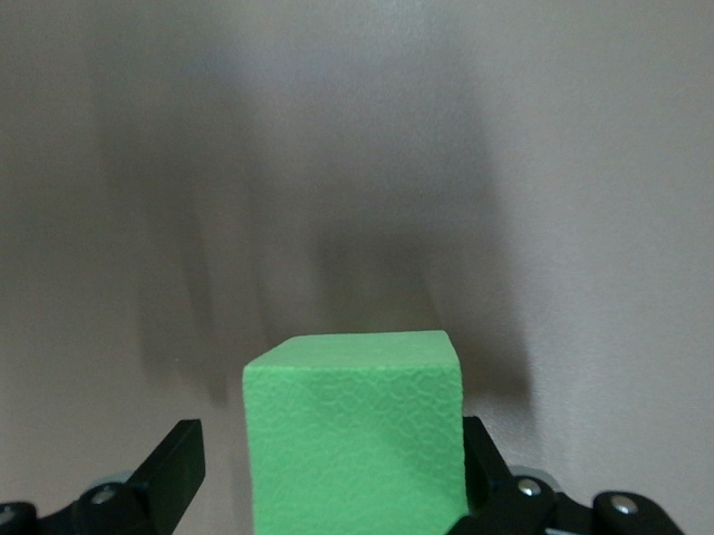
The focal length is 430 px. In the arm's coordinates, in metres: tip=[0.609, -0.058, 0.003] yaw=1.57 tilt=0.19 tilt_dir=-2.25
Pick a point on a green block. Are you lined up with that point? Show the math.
Green block: pixel (355, 439)
Where the gripper would land: (331, 426)
Offset right in the picture ≈ 0.017 m
Offset up in the picture ≈ 0.016 m (measured in the arm's xy plane; from this camera angle, the point appears below the landing spot)
Picture right, in the arm's axes = (cos(yaw), sin(yaw)) = (cos(1.57), sin(1.57)) = (0.001, 1.000)
Picture up, in the arm's axes = (-sin(yaw), cos(yaw)) = (-1.000, 0.001)
Move = offset right · picture right + offset up · picture up = 0.017 · (0.001, 1.000) + 0.016 · (-1.000, 0.001) = (-0.016, 0.017) m
Goal = tip + move = (0.609, -0.058) + (-0.016, 0.017) = (0.593, -0.041) m
Length of the move = √((-0.016)² + 0.017²) = 0.023 m
Lined up (within 0.02 m)? 0.023 ≥ 0.02, so no
